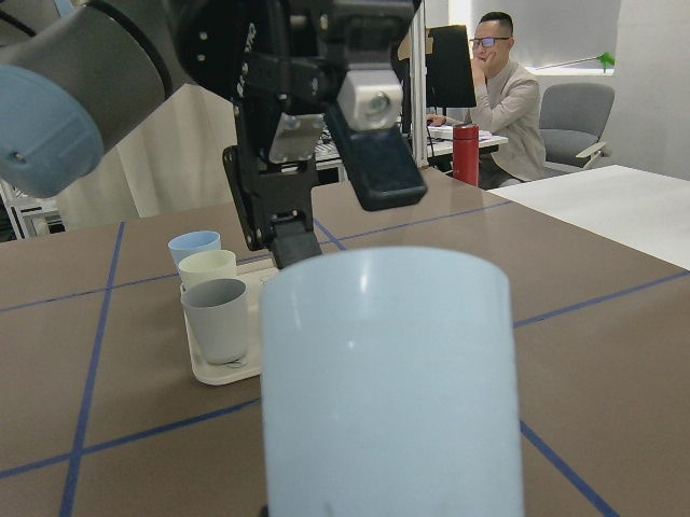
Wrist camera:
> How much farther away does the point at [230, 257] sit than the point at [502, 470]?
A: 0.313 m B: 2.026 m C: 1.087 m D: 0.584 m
D: 0.584 m
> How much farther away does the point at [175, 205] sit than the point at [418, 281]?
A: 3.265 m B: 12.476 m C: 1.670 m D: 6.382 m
C: 1.670 m
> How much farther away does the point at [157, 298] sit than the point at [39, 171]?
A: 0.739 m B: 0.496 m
B: 0.496 m
